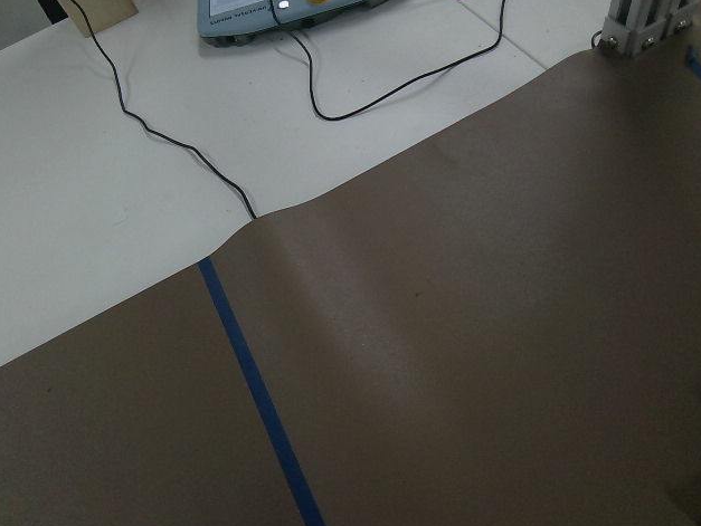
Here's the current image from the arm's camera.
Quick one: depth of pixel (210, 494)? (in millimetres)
It's 304 millimetres away.
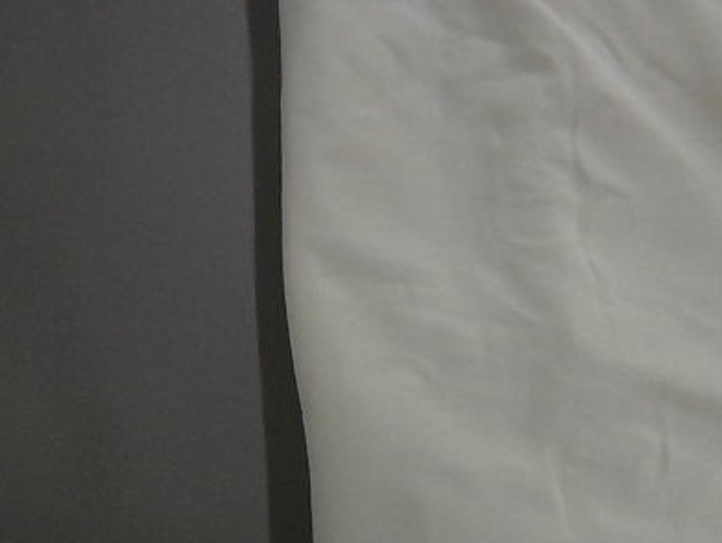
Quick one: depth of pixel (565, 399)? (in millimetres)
It's 224 millimetres away.
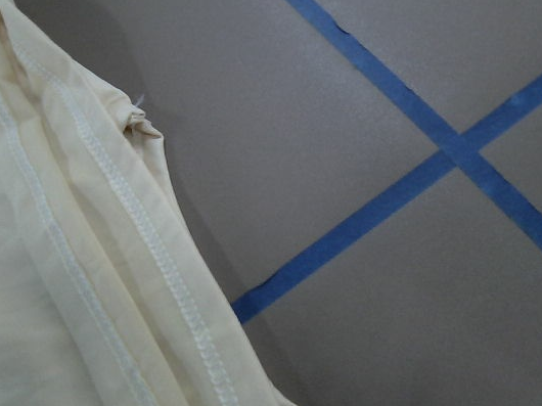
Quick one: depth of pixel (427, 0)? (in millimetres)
It's 218 millimetres away.
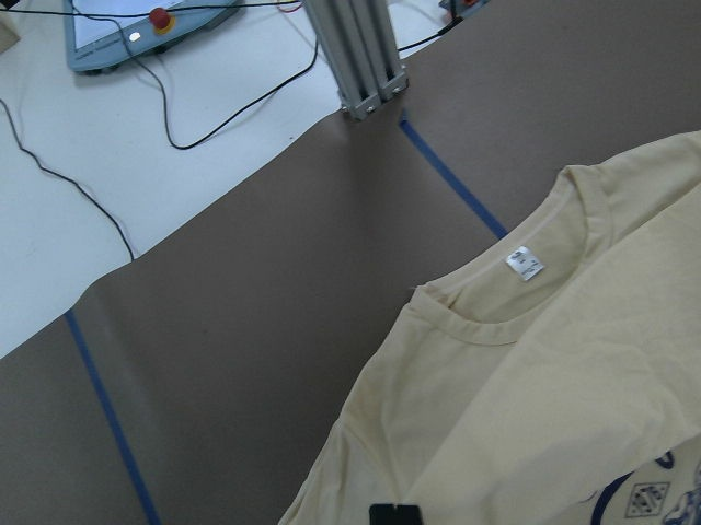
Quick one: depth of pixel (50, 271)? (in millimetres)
It's 692 millimetres away.
